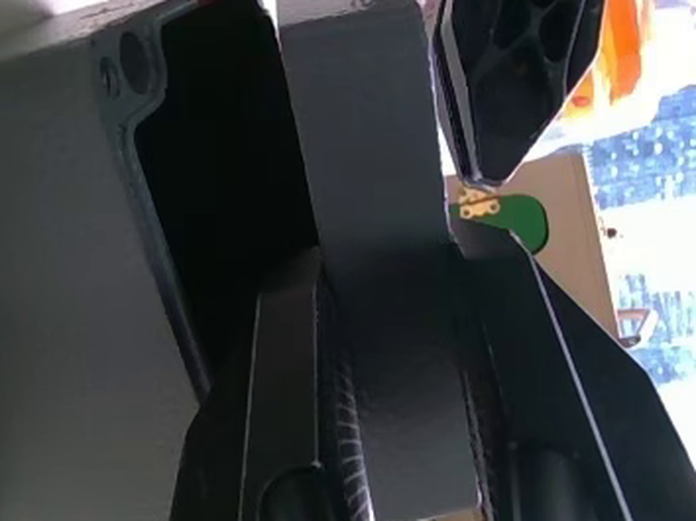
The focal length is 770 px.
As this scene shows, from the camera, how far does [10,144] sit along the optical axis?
82 millimetres

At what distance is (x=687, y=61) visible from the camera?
50.6 cm

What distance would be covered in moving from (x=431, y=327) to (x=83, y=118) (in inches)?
1.82

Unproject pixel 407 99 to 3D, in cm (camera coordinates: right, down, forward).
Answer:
(0.6, -1.7, 8.1)

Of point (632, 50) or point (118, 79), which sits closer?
point (118, 79)

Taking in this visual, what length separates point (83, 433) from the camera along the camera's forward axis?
0.327 feet

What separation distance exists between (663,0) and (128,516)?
491 mm

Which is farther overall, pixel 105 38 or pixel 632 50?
pixel 632 50

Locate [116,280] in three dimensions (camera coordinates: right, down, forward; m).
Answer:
(-0.027, 0.002, 0.089)

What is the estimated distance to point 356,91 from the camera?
81 millimetres

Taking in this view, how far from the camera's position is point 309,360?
0.247ft

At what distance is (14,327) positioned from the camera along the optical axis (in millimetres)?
94

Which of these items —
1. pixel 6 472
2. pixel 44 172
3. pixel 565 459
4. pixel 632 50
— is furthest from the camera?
pixel 632 50

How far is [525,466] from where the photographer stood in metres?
0.063

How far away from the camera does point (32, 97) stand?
0.263 feet

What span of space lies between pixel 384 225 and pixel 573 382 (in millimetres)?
28

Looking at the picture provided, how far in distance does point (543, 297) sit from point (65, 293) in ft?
0.179

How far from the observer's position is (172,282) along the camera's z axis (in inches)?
3.47

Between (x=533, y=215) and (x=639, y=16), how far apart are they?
14.0 cm

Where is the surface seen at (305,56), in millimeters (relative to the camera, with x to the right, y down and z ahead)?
(-4, -21, 79)

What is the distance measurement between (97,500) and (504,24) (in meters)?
0.099

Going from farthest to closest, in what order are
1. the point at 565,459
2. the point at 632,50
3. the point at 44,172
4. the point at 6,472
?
the point at 632,50
the point at 6,472
the point at 44,172
the point at 565,459

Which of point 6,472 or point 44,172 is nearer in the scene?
point 44,172
